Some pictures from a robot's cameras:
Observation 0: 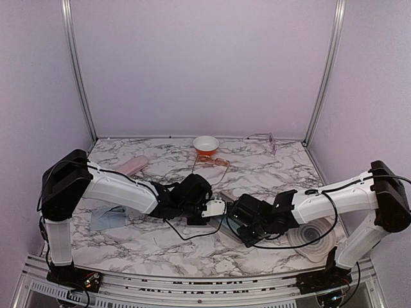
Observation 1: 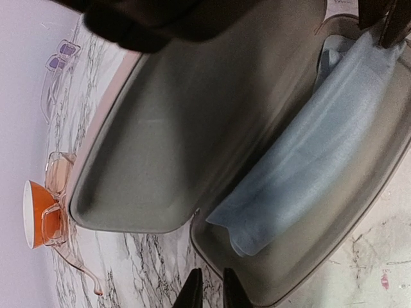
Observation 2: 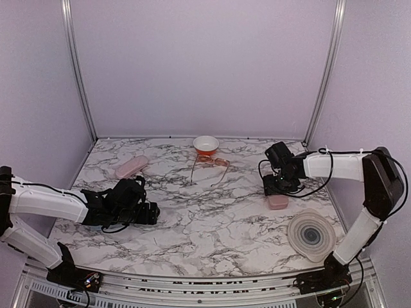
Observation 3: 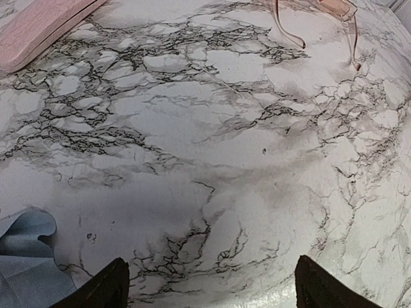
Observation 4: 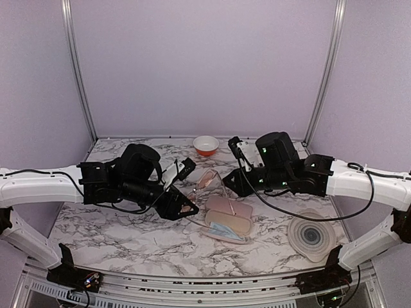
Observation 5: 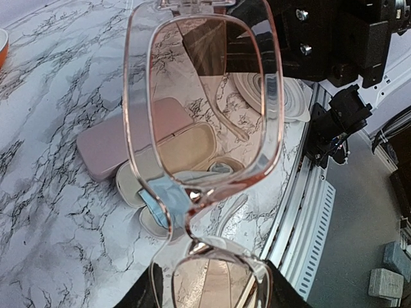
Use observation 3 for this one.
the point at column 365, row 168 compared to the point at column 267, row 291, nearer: the point at column 267, row 291
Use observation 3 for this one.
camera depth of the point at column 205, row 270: 135 mm
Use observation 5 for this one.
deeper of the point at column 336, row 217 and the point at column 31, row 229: the point at column 336, row 217
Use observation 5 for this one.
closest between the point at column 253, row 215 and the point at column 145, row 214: the point at column 145, row 214
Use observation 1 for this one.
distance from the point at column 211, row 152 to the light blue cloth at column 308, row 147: 47 mm
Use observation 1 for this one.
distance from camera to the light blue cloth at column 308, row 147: 97 mm
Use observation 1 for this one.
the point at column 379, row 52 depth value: 76 mm
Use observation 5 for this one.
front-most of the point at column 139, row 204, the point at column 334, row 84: the point at column 334, row 84
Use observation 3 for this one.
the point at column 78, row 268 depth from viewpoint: 119 mm
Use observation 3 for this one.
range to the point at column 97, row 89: 161 mm
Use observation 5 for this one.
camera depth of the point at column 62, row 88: 289 mm
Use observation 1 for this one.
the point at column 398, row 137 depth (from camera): 77 mm
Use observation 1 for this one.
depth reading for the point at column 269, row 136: 110 mm
